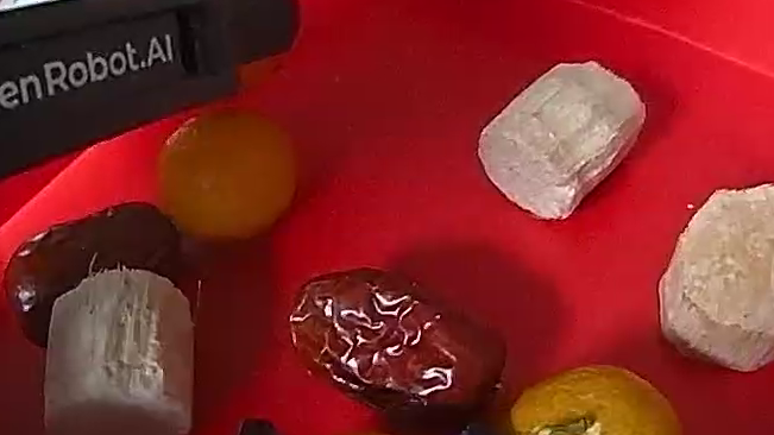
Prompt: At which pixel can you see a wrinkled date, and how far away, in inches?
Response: x=396, y=341, 5 in

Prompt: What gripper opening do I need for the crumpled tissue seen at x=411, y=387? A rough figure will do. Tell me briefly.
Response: No crumpled tissue in view, so I can't say.

